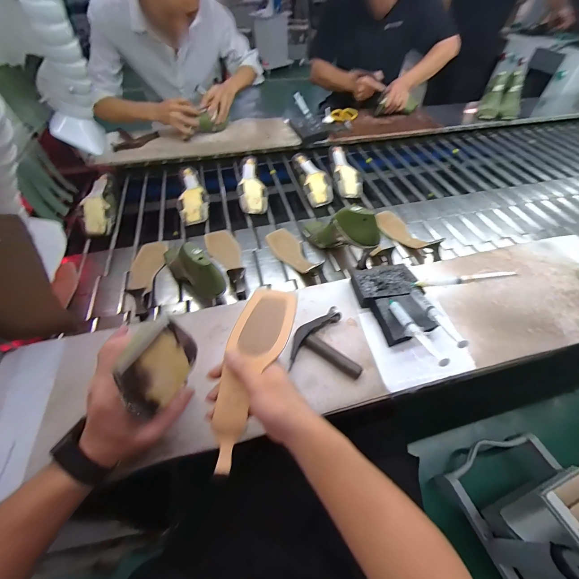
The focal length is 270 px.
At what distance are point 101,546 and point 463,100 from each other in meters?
2.761

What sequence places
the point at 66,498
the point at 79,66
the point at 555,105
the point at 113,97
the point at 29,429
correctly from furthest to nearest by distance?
1. the point at 555,105
2. the point at 113,97
3. the point at 79,66
4. the point at 29,429
5. the point at 66,498

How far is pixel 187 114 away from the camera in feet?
3.203

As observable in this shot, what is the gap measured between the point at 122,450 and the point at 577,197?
4.560 ft

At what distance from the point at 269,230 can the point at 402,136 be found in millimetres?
790

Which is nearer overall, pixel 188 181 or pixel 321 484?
pixel 321 484

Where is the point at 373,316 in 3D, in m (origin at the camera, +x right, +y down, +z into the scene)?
(0.167, 0.053, 0.545)

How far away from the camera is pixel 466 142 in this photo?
1.188 meters

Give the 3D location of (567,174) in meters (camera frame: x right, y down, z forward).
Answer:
(1.053, -0.434, 1.032)

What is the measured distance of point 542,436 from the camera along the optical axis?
48.83 inches

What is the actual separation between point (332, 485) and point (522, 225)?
93.0 centimetres

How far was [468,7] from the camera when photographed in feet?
5.180

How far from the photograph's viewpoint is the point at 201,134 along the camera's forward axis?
3.330 feet

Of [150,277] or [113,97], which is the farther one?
[113,97]

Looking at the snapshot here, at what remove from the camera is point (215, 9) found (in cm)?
100.8

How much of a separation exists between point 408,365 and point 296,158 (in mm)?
762

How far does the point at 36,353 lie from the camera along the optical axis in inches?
19.76

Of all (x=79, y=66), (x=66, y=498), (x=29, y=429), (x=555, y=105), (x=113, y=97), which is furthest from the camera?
(x=555, y=105)

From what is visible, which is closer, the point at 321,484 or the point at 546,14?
the point at 321,484

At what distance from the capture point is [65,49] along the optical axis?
1.965ft

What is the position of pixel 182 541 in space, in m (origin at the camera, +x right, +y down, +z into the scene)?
(-0.153, 0.360, 0.390)

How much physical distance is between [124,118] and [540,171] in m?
1.657

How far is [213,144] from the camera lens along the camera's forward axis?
104.8cm
